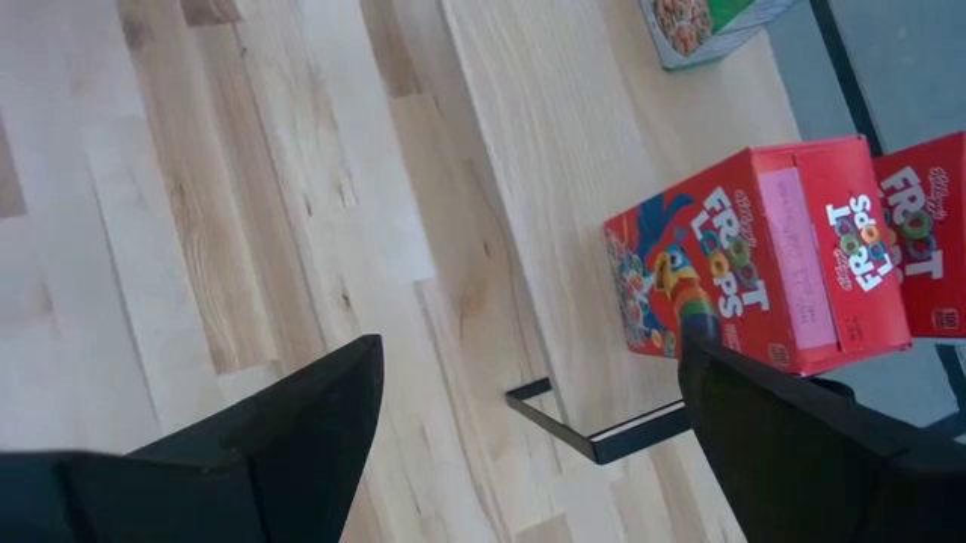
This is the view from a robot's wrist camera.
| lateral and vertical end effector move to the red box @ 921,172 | right: 152 mm; up: 28 mm |
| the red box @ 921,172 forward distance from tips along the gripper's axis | 88 mm |
